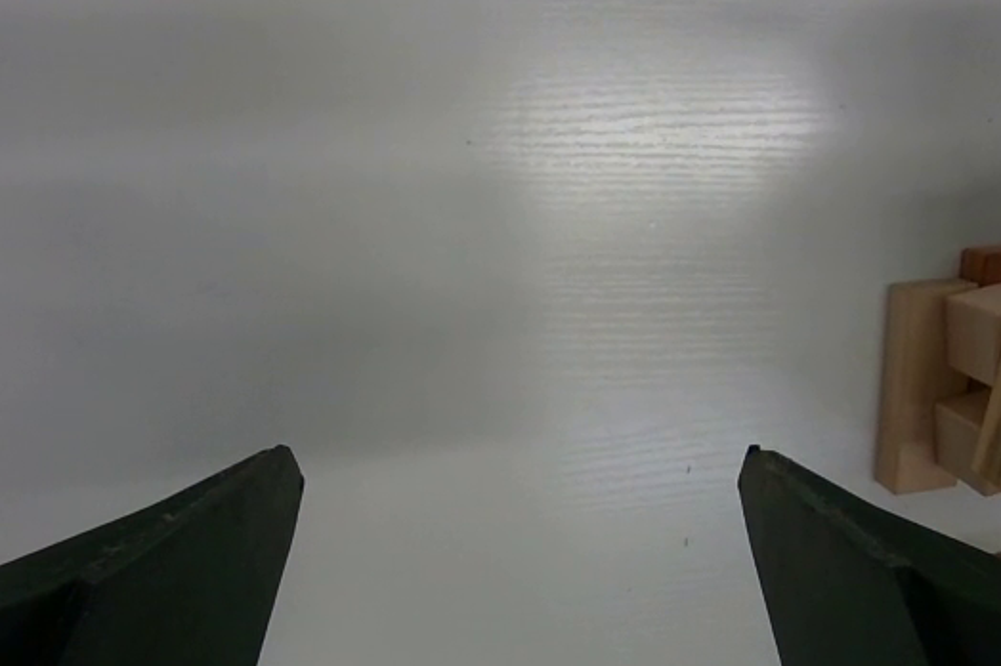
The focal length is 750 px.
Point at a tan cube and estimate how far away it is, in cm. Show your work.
Location: (959, 416)
Endpoints: (960, 398), (969, 485)
Apparent size = sqrt((969 - 960)**2 + (485 - 398)**2) = 87 px
Physical size ~ 3.5 cm
Distance = focal length * physical size / apparent size = 750 * 3.5 / 87 = 30.2 cm
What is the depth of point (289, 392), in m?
0.277
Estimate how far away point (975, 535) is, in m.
0.347
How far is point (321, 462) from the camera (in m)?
0.287
